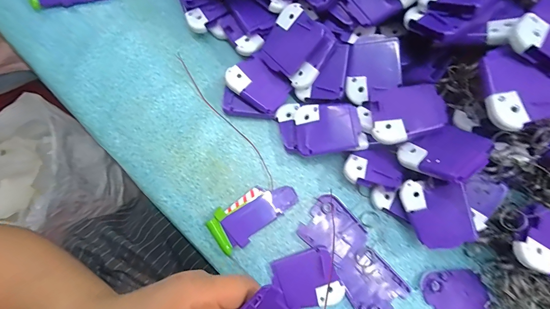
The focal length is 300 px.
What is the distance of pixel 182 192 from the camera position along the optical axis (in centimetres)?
30.6

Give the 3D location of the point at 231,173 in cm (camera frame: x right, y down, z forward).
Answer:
(-4.5, 2.0, 31.0)

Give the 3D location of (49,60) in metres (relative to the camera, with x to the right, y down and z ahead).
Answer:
(-0.258, -0.108, 0.338)

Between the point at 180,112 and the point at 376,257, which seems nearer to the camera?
the point at 376,257

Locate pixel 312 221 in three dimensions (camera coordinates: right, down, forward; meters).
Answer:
(0.038, 0.067, 0.296)

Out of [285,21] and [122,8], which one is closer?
[285,21]

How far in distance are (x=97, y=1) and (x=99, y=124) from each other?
0.156m

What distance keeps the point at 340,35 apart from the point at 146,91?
0.217 m

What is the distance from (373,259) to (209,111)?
22.9 centimetres

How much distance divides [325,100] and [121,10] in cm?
26.8

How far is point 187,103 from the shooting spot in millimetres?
326

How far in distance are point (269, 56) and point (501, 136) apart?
0.225m

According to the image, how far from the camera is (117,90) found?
33.0cm

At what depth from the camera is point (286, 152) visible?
0.314m

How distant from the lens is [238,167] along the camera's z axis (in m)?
0.311

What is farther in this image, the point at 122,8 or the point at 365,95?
the point at 122,8

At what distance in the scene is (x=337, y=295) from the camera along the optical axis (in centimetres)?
27.6

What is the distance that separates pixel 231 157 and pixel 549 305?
12.32 inches

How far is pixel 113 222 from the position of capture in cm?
39.9

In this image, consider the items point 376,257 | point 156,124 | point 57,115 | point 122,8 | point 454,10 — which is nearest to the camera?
point 454,10

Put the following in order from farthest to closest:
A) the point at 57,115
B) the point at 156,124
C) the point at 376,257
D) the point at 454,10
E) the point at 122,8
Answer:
the point at 57,115, the point at 122,8, the point at 156,124, the point at 376,257, the point at 454,10

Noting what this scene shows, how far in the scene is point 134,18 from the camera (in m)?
0.350

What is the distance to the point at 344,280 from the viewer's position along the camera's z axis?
0.287 m
